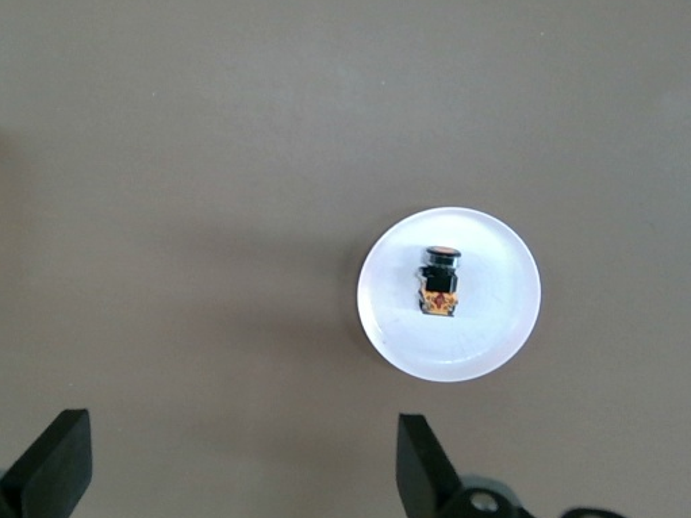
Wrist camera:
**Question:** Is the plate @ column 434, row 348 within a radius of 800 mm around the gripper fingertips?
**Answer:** yes

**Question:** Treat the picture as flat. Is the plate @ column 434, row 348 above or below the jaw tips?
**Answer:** above

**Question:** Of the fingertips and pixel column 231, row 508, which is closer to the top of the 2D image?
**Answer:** the fingertips

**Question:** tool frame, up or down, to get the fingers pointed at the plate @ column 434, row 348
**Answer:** down

